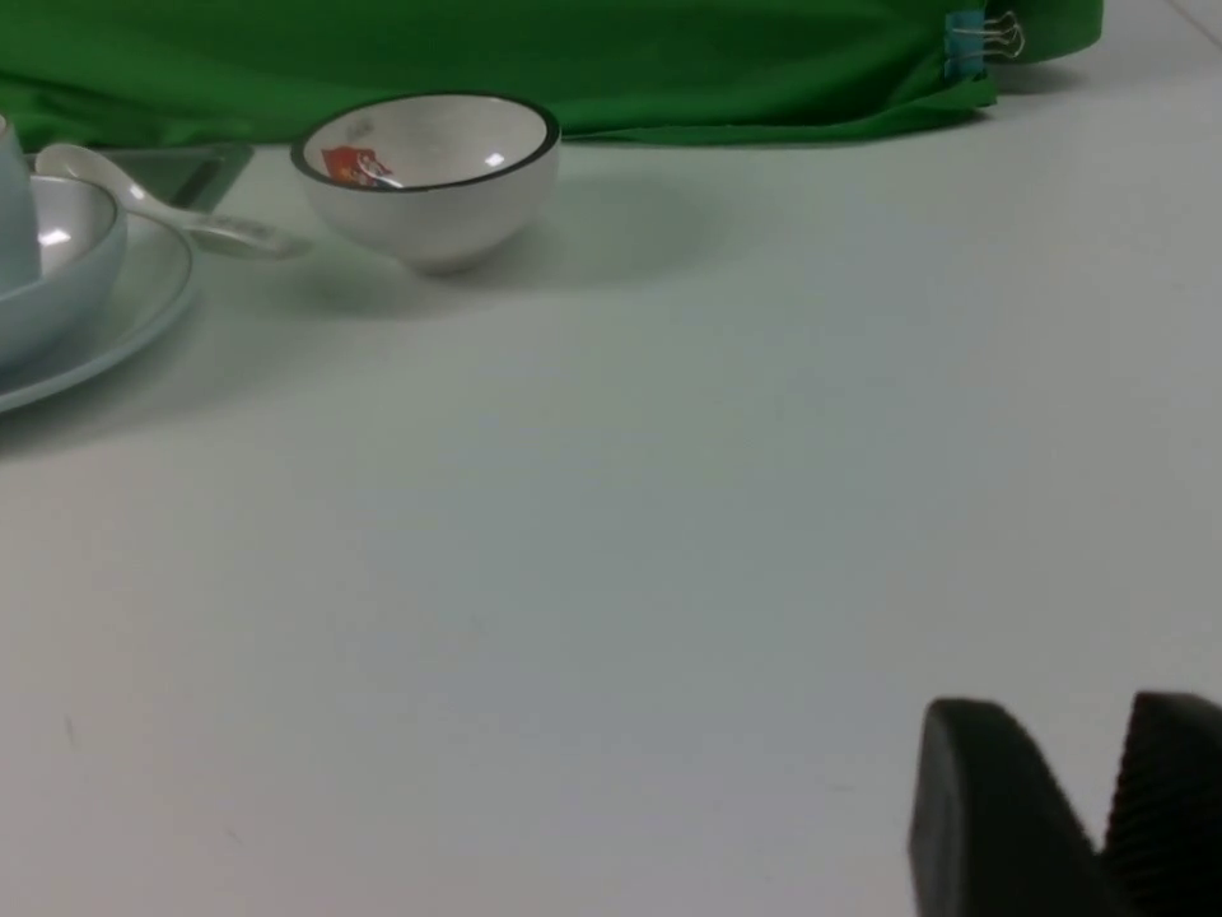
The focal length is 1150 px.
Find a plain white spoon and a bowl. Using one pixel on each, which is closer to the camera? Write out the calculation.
Plain white spoon: pixel (228, 233), depth ≈ 52.2 cm
Bowl: pixel (448, 205), depth ≈ 45.0 cm
Comparison: 45.0 < 52.2
Answer: bowl
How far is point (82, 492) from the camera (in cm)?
38.6
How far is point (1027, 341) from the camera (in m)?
0.440
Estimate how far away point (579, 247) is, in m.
0.519
